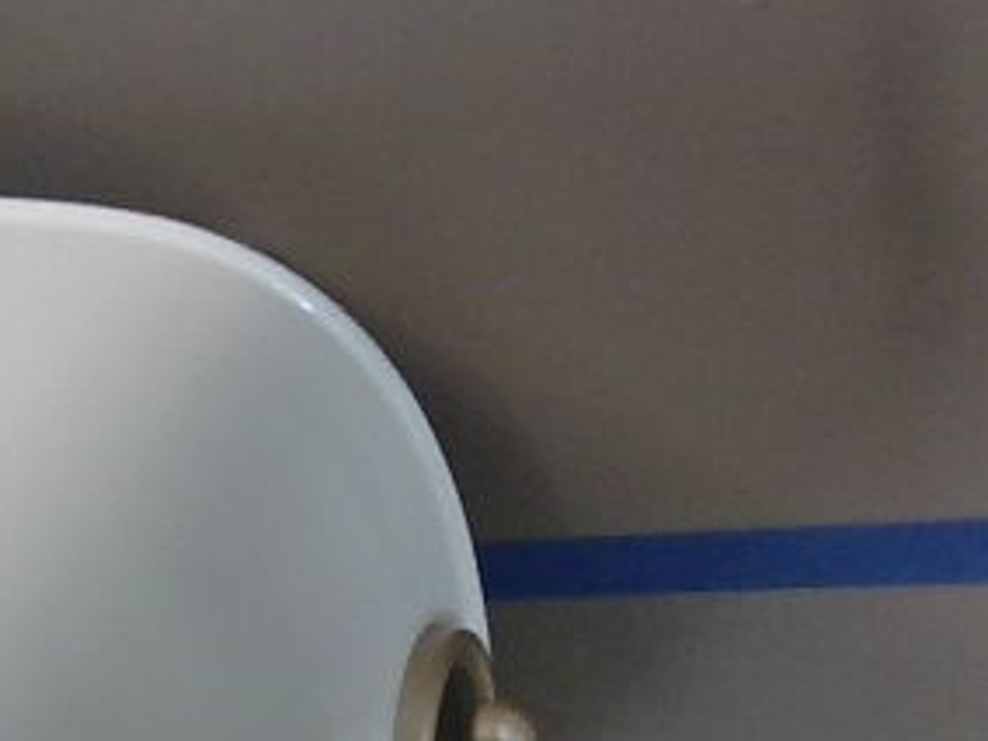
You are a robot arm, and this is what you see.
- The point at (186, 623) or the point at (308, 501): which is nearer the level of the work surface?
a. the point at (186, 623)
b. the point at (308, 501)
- b
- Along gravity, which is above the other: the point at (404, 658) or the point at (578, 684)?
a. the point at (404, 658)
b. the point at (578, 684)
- a
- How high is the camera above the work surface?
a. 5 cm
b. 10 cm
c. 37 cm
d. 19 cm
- d
